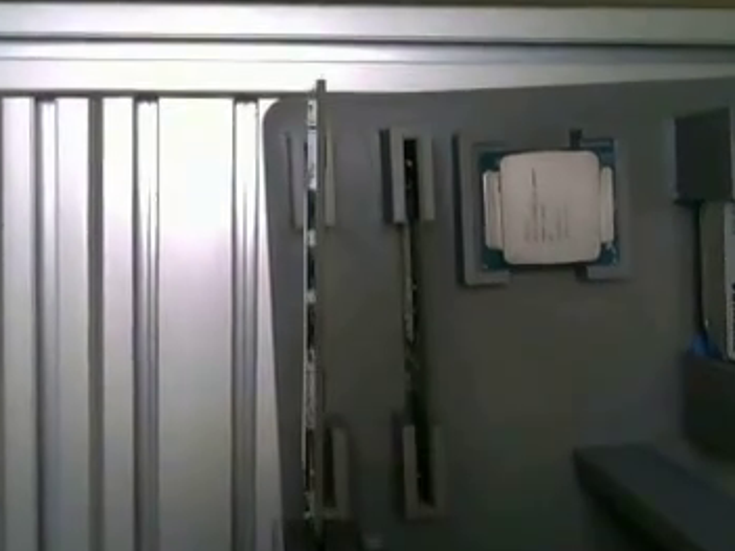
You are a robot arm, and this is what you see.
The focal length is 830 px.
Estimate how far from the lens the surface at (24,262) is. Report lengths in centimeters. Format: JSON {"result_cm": 31.4}
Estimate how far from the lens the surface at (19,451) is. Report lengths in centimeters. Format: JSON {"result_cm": 31.9}
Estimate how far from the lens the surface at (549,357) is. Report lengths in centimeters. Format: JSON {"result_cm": 33.6}
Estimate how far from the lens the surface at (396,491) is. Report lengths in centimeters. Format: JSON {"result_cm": 32.9}
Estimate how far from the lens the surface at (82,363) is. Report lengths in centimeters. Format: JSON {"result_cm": 32.1}
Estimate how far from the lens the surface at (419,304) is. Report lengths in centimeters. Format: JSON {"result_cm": 32.5}
